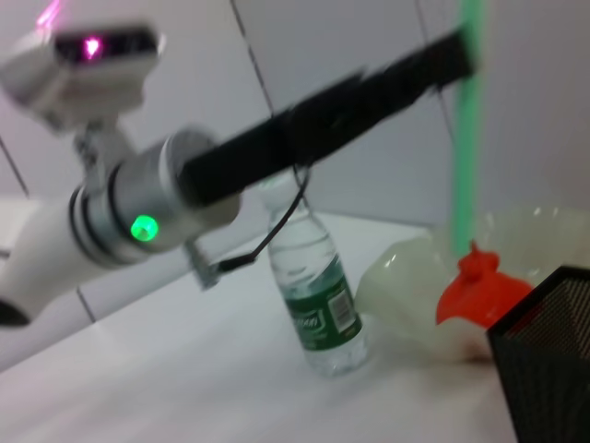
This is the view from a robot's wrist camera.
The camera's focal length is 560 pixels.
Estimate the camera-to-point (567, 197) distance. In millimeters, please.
532 millimetres
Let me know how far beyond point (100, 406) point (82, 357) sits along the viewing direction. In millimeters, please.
146 millimetres
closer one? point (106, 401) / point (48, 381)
point (106, 401)
